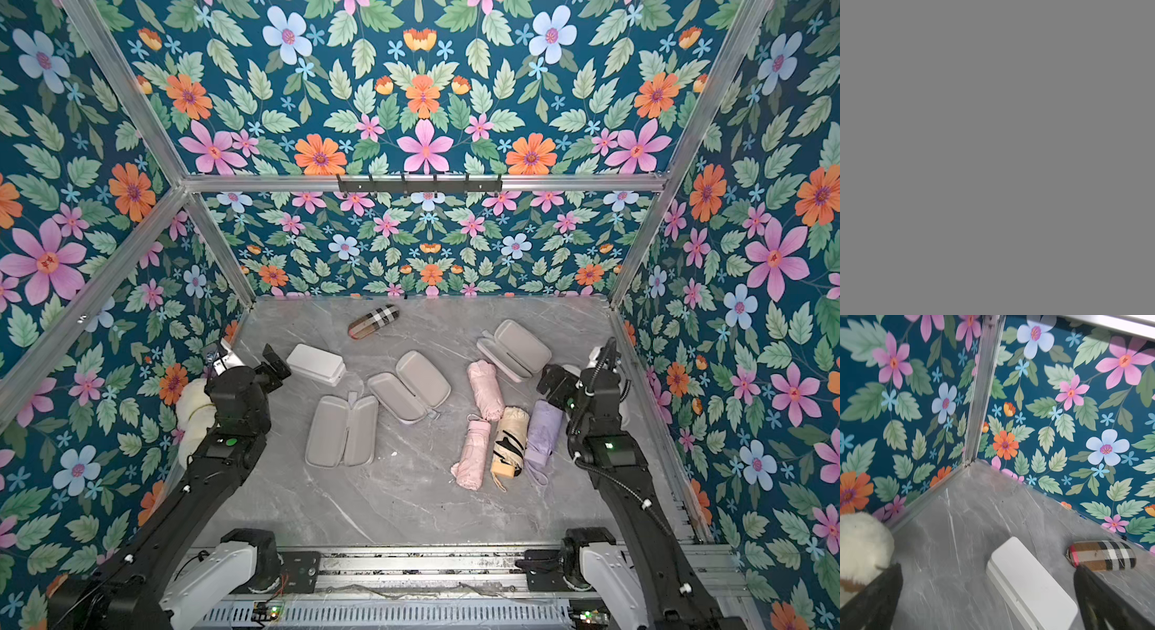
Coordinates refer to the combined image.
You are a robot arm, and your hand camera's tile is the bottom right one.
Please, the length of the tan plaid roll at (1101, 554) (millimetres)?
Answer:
I'd say 157 millimetres.
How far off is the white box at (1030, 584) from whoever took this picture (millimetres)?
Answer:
The camera is 277 millimetres from the white box at (1030, 584).
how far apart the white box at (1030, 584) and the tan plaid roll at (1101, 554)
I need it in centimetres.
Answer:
They're about 19 centimetres apart.
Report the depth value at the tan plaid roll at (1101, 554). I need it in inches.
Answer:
The tan plaid roll at (1101, 554) sits about 15 inches away.
